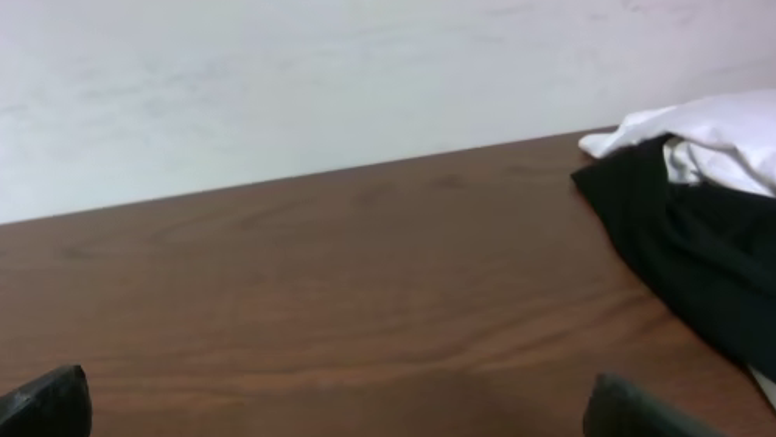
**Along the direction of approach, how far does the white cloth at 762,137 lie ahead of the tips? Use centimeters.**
26.4 cm

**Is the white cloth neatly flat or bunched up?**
The white cloth is bunched up.

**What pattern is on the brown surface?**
Wood grain

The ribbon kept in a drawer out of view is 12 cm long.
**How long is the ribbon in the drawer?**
The ribbon is 12 cm long.

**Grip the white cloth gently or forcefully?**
Gently

